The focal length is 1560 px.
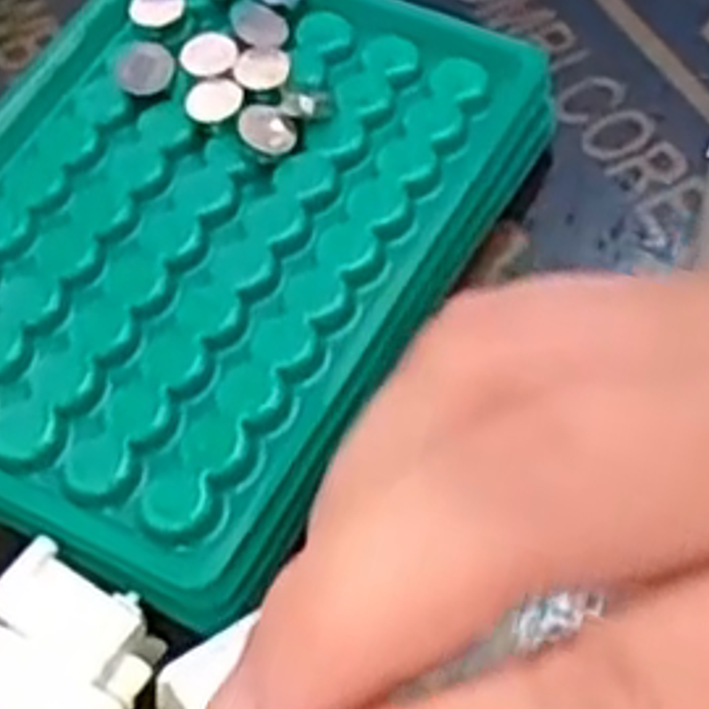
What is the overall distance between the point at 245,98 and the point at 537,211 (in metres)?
0.063

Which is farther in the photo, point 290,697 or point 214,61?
point 214,61

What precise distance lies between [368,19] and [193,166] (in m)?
0.050

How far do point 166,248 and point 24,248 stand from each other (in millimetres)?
28

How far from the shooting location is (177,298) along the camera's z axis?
0.937ft

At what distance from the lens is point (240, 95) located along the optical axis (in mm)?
303

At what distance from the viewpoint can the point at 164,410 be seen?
273 millimetres

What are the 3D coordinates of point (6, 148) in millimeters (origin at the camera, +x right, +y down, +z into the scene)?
(-68, -41, 308)

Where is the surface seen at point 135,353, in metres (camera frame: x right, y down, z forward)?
(-0.039, 0.000, 0.280)

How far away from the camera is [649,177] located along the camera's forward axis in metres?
0.316

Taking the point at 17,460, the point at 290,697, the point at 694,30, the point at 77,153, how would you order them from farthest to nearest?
the point at 694,30 > the point at 77,153 > the point at 17,460 > the point at 290,697

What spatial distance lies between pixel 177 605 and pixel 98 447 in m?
0.032

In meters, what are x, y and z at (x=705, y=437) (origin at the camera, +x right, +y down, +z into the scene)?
(0.036, 0.008, 0.159)

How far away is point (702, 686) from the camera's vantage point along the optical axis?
0.496 ft

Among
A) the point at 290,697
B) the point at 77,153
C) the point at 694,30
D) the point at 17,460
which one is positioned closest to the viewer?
the point at 290,697

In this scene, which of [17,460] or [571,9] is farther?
[571,9]

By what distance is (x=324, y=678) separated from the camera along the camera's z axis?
0.159 metres

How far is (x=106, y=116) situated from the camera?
1.018ft

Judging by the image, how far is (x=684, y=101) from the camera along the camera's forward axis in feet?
1.075

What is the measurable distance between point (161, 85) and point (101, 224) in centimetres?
3.3

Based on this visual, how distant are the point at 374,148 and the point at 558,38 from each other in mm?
63

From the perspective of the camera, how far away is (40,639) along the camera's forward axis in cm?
25.8
